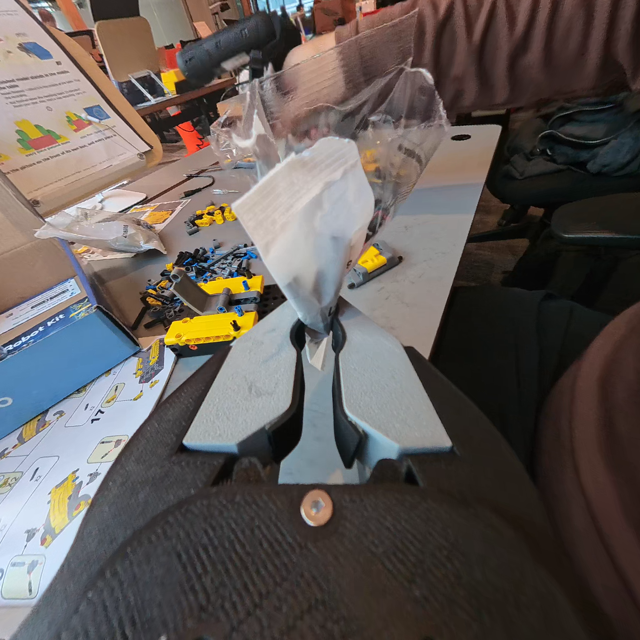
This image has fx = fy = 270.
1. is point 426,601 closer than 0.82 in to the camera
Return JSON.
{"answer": false}
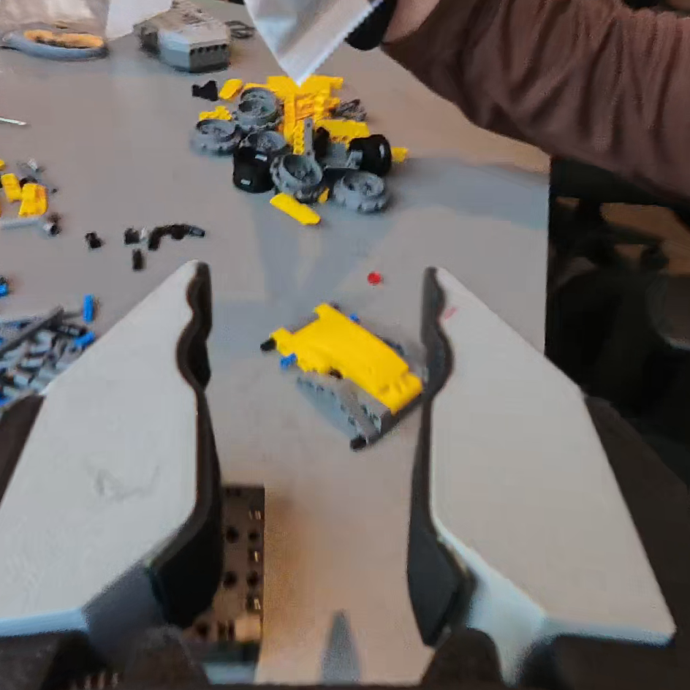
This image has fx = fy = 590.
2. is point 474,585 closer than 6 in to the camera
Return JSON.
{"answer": true}
